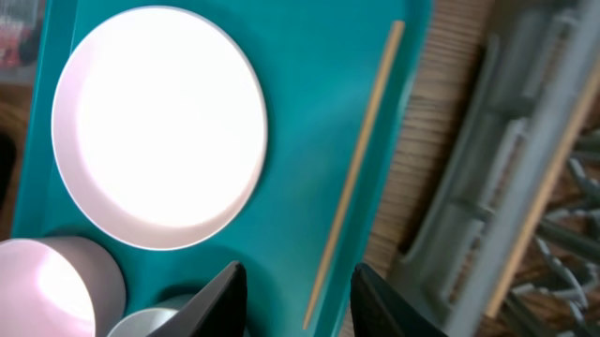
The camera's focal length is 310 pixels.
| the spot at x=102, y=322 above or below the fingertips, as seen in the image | Below |
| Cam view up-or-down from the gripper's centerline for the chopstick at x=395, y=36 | Up |
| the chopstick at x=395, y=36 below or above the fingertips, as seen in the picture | Above |
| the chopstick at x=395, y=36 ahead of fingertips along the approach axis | 16.0 centimeters |
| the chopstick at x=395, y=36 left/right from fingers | 6.8 centimeters right |
